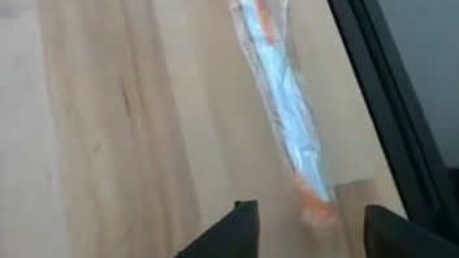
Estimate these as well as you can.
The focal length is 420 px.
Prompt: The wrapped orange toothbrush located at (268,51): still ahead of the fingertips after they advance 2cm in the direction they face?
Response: Yes

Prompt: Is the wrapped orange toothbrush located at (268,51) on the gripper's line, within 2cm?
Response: No

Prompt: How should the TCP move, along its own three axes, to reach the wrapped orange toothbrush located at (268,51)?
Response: Left: 1.2cm, then up: 3.7cm, then forward: 5.1cm

